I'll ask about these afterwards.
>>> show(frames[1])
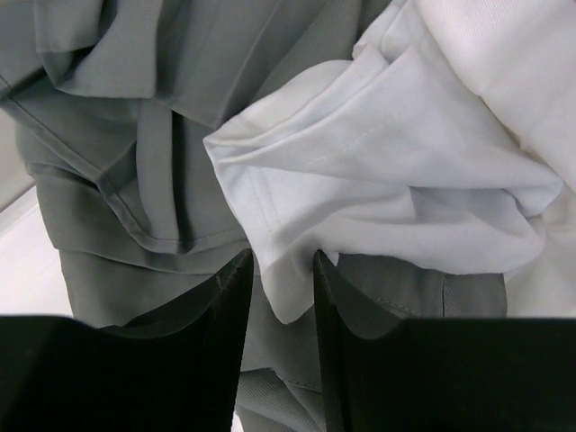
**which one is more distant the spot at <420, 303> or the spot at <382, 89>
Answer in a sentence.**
Of the spot at <420, 303> and the spot at <382, 89>, the one farther from the camera is the spot at <420, 303>.

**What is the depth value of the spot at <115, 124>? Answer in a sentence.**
From the viewpoint of this photo, the spot at <115, 124> is 21.8cm away.

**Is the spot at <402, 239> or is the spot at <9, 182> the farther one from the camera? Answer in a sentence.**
Between the spot at <9, 182> and the spot at <402, 239>, the one that lies farther from the camera is the spot at <9, 182>.

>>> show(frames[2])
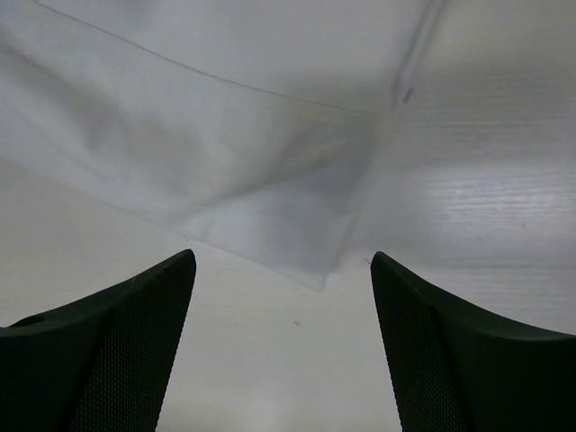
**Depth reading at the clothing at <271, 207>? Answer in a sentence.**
The clothing at <271, 207> appears at a camera distance of 20.6cm.

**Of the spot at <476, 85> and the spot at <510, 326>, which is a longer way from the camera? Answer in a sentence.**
In terms of distance to the camera, between the spot at <476, 85> and the spot at <510, 326> the larger belongs to the spot at <476, 85>.

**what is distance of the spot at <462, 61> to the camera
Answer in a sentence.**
The distance between the lens and the spot at <462, 61> is 15.5cm.

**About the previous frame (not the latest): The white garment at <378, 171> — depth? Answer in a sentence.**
The z-distance from the camera to the white garment at <378, 171> is 13.5cm.

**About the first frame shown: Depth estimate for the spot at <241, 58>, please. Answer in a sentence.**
The spot at <241, 58> is at a depth of 17.5cm.

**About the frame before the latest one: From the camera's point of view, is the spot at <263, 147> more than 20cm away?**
No

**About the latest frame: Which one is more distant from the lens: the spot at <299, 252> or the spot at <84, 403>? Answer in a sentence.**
Given the spot at <299, 252> and the spot at <84, 403>, the farther one from the lens is the spot at <299, 252>.

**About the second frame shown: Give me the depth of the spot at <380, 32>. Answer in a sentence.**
The estimated depth of the spot at <380, 32> from the camera is 15.5cm.

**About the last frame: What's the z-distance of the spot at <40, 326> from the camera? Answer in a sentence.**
The spot at <40, 326> is at a depth of 7.2cm.

